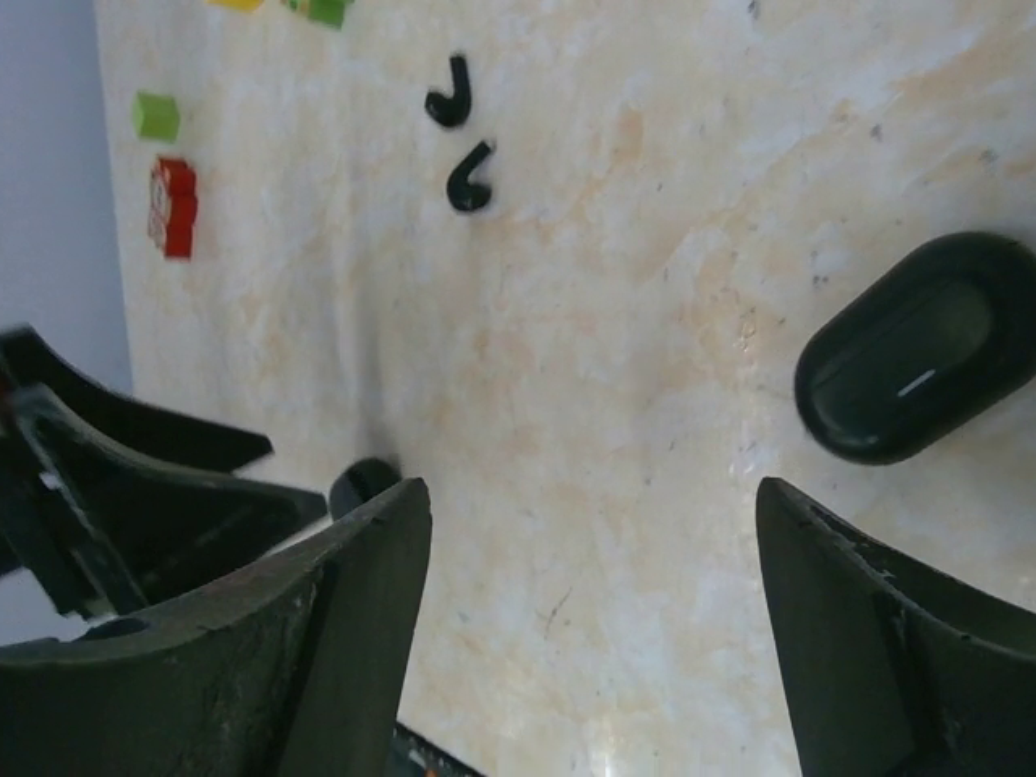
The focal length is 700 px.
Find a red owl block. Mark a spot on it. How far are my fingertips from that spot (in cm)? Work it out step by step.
Where the fingertips would meet: pixel (593, 490), depth ~ 14.9 cm
Red owl block: pixel (170, 177), depth ~ 51.8 cm
Ahead = object depth - fingertip depth = 51.8 - 14.9 = 36.9 cm
Right of the fingertips ~ -32.6 cm
Down from the fingertips ~ -18.2 cm
Total distance = sqrt(ahead**2 + right**2 + down**2) = sqrt(36.9**2 + (-32.6)**2 + (-18.2)**2) = 52.5 cm
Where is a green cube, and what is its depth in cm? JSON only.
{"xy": [156, 109], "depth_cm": 53.2}
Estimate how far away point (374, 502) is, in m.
0.12
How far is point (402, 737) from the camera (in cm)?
39.1
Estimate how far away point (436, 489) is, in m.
0.34
